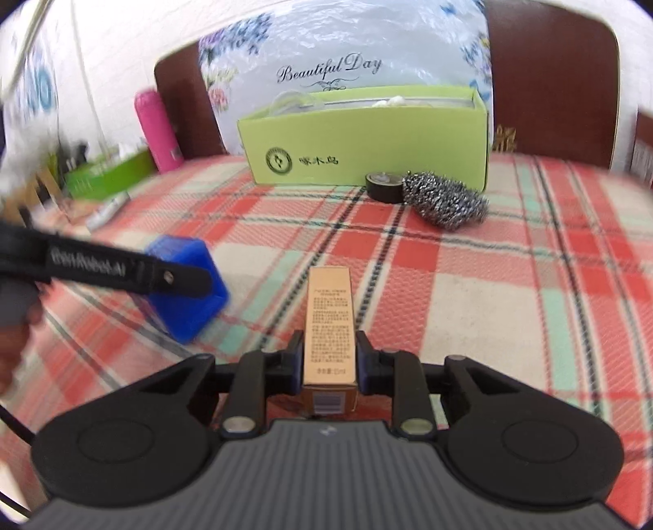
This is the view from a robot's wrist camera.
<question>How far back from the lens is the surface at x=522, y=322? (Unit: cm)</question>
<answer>about 16.2 cm</answer>
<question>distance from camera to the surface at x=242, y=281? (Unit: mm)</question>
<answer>about 240 mm</answer>
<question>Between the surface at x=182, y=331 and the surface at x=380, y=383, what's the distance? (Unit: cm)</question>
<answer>about 13.9 cm</answer>
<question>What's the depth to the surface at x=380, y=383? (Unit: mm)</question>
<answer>about 93 mm</answer>
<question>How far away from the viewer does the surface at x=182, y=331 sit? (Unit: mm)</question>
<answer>about 178 mm</answer>
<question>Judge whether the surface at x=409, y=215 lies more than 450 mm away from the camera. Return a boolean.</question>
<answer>false</answer>
